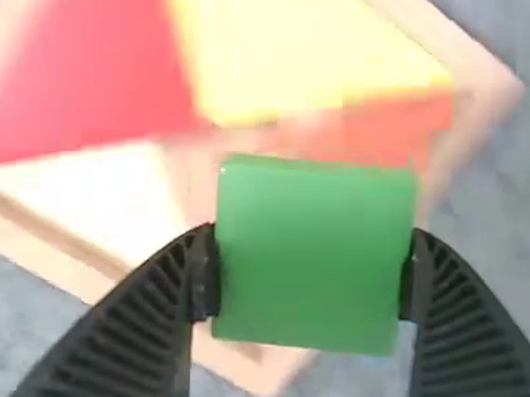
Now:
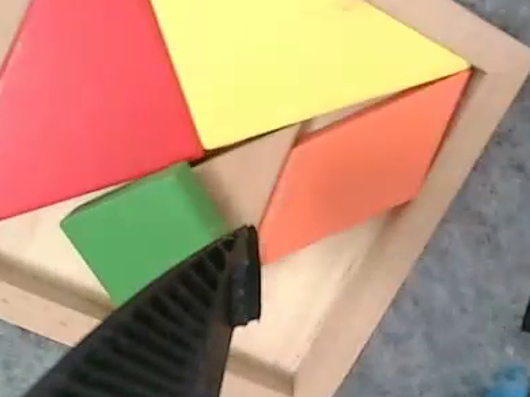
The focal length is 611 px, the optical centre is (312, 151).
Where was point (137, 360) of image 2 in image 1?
on the gripper
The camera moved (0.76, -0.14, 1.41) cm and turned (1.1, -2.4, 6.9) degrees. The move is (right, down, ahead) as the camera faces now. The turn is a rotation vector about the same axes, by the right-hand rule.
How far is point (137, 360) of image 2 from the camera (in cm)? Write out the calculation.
In image 1: it moves with the camera, so can't triangulate
Depth by eye ≈ 8.9 cm
